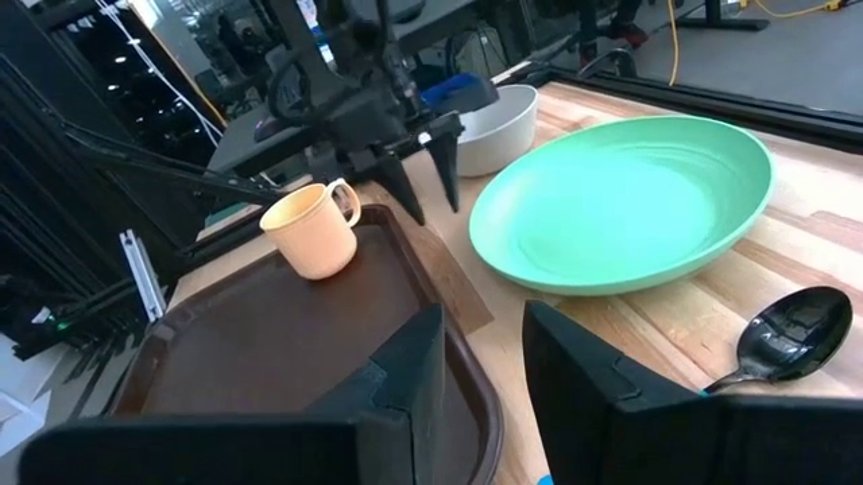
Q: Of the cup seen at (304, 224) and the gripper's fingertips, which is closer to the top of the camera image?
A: The cup seen at (304, 224)
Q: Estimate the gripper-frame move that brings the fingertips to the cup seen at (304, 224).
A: 15.9 cm to the left, 9.3 cm down, 36.1 cm forward
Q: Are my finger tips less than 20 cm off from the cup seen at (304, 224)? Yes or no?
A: No
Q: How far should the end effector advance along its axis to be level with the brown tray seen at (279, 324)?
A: Approx. 33.4 cm
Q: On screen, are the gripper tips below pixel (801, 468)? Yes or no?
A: No
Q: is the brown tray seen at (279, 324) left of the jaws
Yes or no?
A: Yes
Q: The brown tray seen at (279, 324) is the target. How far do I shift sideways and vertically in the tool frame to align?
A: 19.1 cm to the left, 20.3 cm down
